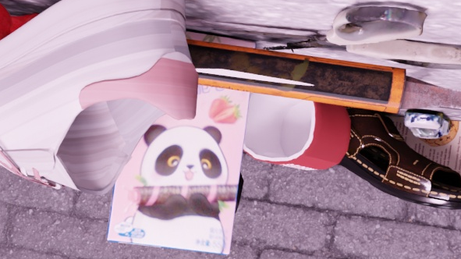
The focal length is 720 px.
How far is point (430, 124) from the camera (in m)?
0.776
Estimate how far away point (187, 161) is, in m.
0.492
